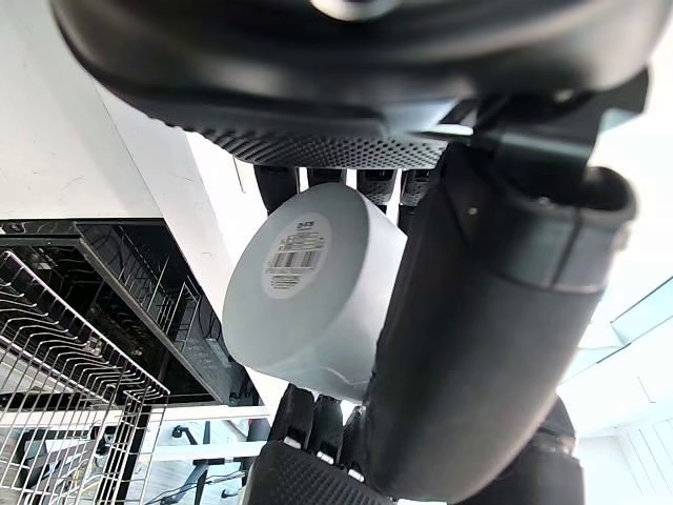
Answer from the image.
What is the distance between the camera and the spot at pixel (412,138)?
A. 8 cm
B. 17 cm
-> A
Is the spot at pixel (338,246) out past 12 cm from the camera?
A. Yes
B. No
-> B
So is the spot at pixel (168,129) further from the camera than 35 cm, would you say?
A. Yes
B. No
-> B
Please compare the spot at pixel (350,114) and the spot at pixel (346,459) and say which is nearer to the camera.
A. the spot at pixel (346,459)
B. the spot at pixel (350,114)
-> B
